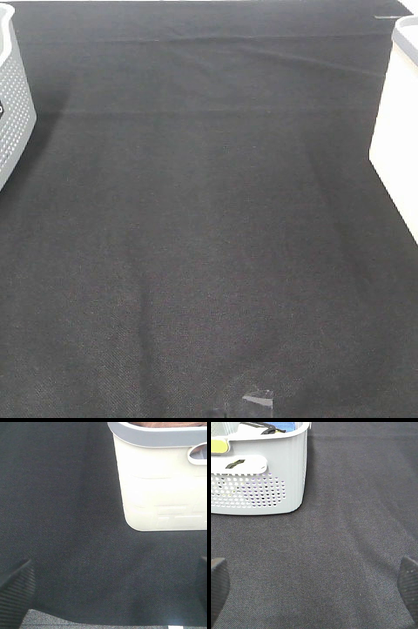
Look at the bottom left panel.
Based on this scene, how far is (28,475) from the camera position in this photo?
49.5 cm

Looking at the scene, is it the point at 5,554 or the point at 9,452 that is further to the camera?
the point at 9,452

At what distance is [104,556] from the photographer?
1.283 feet

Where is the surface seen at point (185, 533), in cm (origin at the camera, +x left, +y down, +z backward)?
(-12.9, 1.2, -40.2)

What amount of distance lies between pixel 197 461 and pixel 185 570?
16.9 centimetres

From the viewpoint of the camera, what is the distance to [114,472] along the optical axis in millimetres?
483

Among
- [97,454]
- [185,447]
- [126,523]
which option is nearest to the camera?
[185,447]

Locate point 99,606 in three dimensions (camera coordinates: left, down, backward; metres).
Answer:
(0.005, 0.109, -0.350)

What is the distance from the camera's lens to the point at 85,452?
519 mm

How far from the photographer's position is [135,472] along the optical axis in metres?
0.279

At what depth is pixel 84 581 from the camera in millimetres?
372

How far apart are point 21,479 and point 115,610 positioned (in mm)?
298

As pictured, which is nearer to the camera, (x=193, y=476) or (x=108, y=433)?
(x=193, y=476)

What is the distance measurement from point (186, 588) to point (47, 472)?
1.051 feet

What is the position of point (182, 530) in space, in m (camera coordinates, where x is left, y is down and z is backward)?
(-0.124, 0.008, -0.405)

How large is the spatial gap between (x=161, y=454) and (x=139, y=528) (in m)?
0.171

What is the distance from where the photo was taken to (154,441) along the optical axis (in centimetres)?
23.2

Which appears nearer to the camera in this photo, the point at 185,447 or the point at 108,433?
the point at 185,447

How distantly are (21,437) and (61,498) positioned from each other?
196 millimetres

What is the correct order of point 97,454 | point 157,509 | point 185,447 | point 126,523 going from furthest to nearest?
point 97,454 → point 126,523 → point 157,509 → point 185,447

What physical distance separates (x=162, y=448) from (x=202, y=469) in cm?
5.8

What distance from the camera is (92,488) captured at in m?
0.468

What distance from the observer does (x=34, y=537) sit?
16.53 inches
